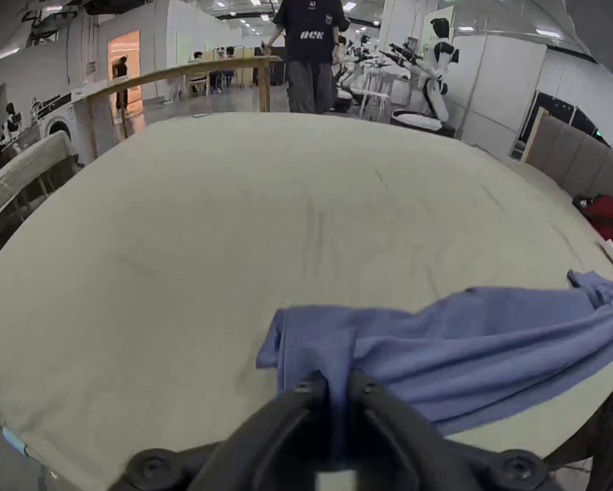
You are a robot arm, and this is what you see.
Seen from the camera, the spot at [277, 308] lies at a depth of 21.5 cm.
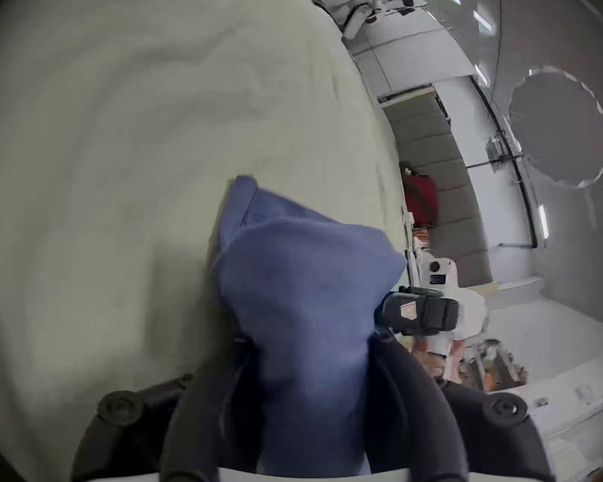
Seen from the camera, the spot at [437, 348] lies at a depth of 23.1 cm.
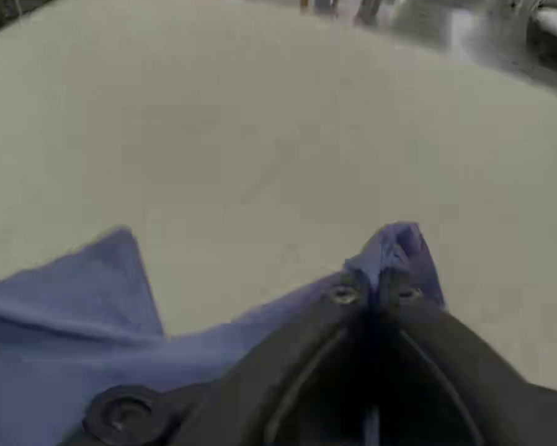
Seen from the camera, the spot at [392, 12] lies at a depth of 192.5 cm.
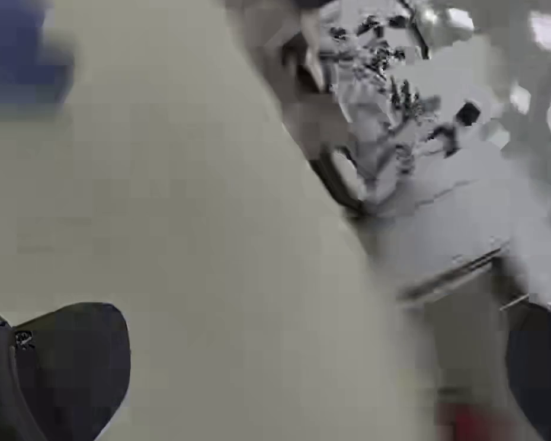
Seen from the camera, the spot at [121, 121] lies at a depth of 40.6 cm.
